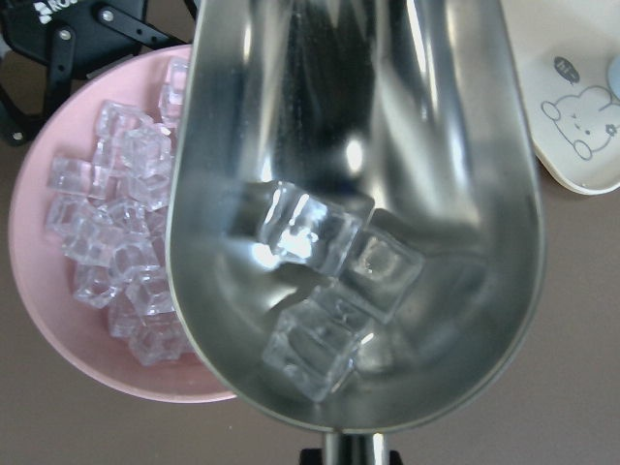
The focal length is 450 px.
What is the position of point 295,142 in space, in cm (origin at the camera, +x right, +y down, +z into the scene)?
(-0.5, -3.0, 15.4)

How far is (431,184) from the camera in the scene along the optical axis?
0.15 m

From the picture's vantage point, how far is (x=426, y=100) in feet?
0.50

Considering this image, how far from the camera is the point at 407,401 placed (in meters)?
0.12

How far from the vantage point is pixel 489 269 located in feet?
0.48

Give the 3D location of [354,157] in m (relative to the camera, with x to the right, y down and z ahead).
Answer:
(0.015, -0.026, 0.159)

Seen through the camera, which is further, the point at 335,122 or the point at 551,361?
the point at 551,361

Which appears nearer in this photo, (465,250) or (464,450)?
(465,250)

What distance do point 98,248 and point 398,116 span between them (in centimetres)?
17.7

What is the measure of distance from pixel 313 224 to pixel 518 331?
0.07m

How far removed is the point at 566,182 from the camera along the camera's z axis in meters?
0.34

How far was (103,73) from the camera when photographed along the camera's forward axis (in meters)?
0.26

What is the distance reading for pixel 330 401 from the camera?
125 mm

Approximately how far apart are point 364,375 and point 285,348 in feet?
0.08

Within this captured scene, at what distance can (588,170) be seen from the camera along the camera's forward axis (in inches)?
13.90

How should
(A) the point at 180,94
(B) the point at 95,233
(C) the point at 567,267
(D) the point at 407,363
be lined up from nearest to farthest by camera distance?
1. (D) the point at 407,363
2. (B) the point at 95,233
3. (A) the point at 180,94
4. (C) the point at 567,267

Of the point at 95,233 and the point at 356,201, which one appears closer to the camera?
the point at 356,201

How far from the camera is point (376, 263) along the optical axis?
14.0 cm

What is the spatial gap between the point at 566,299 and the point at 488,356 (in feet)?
0.79

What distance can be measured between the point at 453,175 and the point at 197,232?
88 millimetres

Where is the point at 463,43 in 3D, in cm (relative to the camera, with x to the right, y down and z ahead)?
(4.9, -6.1, 14.4)

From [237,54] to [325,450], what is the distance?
0.12 metres

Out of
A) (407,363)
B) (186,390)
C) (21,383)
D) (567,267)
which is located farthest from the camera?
(567,267)
